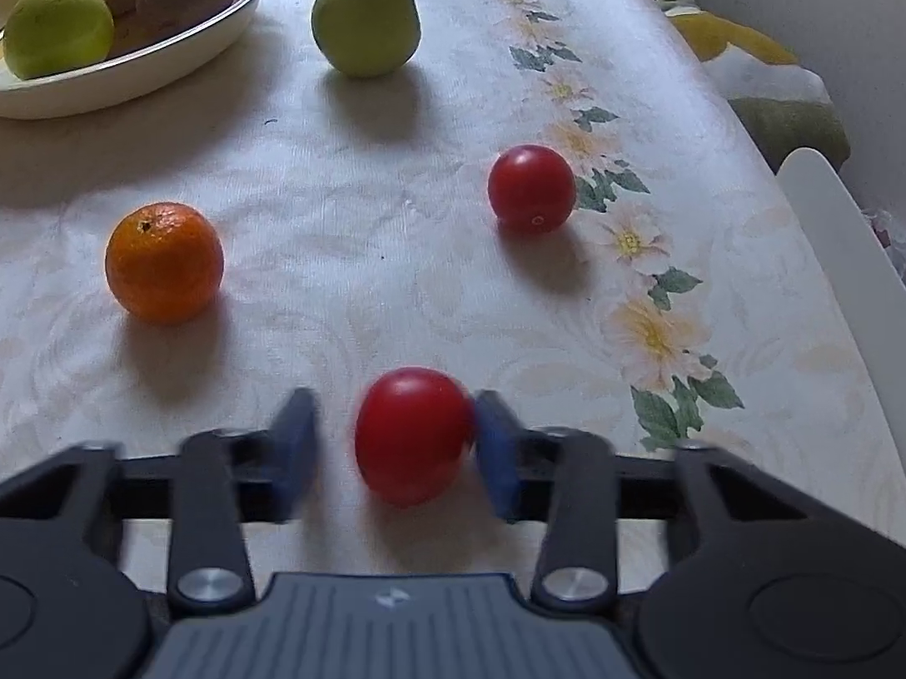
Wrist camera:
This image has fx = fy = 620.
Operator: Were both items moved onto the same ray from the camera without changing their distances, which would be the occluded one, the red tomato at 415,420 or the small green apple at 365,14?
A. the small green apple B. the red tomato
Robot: A
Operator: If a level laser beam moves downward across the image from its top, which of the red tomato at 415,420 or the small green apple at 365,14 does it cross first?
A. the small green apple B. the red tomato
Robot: A
